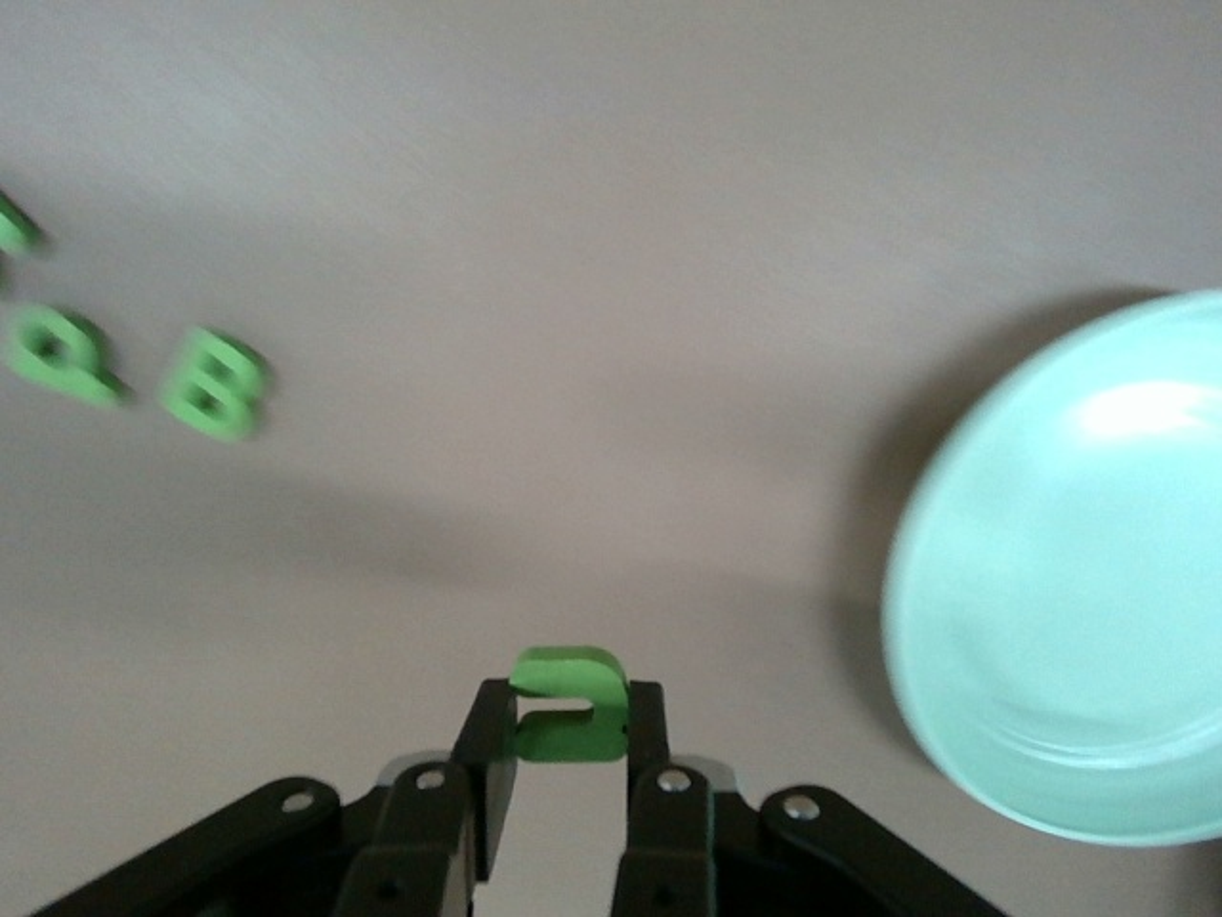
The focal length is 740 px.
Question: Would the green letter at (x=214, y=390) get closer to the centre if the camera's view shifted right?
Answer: no

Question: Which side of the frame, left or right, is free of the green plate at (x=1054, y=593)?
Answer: left

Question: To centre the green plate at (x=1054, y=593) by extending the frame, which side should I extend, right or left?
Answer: right

